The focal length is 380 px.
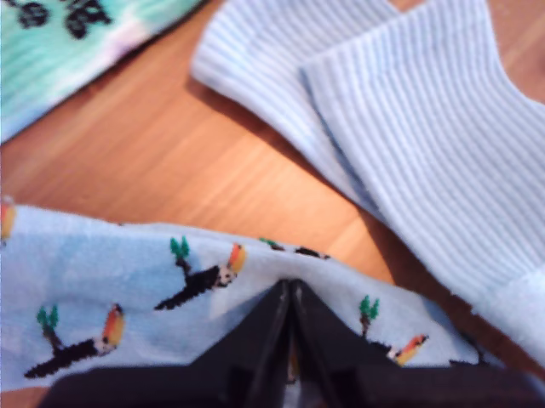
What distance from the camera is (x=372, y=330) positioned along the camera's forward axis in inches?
4.66

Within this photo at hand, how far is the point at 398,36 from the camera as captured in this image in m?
0.123

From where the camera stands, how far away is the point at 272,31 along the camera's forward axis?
0.119m

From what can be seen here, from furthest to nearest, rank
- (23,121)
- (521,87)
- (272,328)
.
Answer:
(521,87) > (23,121) > (272,328)

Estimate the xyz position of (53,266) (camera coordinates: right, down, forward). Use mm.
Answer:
(-62, 16, 106)

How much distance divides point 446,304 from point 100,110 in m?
0.136

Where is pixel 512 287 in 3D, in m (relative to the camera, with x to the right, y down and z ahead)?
(0.066, 0.022, 0.110)

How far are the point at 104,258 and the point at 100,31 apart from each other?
68 millimetres

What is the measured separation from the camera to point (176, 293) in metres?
0.114

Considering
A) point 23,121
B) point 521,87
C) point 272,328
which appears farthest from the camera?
point 521,87

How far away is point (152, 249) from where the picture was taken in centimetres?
11.1

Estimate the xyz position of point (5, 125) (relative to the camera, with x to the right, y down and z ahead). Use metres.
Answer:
(-0.081, -0.025, 0.115)

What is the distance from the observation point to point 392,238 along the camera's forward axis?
0.138 metres

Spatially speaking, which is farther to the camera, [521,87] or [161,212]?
[521,87]

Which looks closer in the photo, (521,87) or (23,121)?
(23,121)

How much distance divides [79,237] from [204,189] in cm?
3.9

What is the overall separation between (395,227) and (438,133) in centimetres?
3.4

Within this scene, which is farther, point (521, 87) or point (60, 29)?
point (521, 87)

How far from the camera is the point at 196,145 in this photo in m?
0.128

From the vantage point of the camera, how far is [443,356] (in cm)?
12.1

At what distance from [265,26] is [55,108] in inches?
2.76

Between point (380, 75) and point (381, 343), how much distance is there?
84 mm

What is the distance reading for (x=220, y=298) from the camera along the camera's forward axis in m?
0.117
